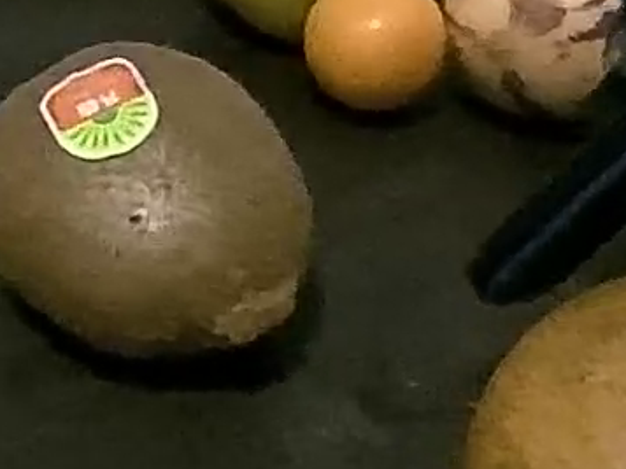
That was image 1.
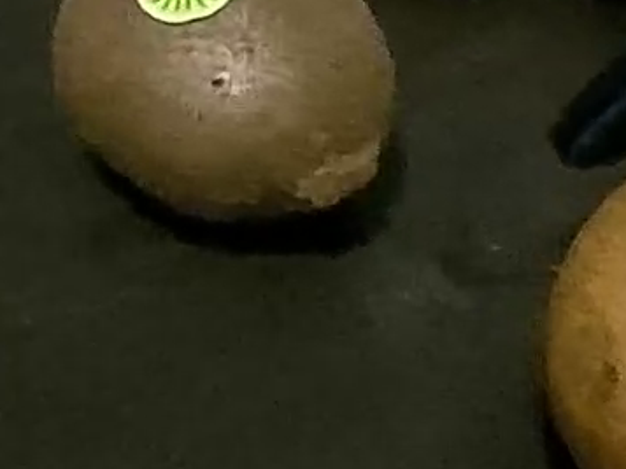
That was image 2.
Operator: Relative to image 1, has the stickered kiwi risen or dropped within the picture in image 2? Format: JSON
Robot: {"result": "risen"}
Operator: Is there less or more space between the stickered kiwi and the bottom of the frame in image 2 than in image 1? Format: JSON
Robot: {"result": "more"}
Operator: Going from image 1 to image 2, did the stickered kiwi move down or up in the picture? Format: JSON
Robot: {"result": "up"}
